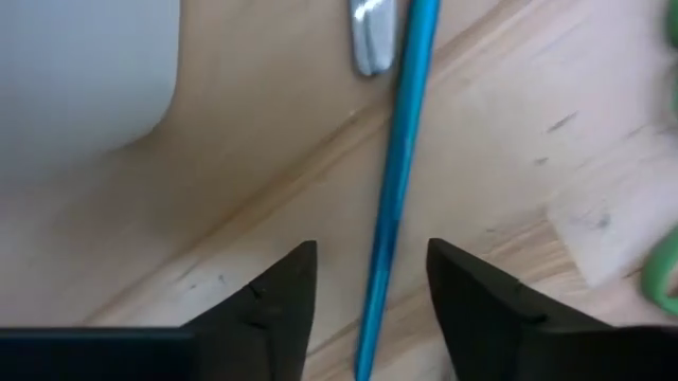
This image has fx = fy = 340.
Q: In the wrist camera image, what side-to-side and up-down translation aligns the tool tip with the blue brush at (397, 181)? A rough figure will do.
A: right: 1 centimeter, up: 2 centimeters
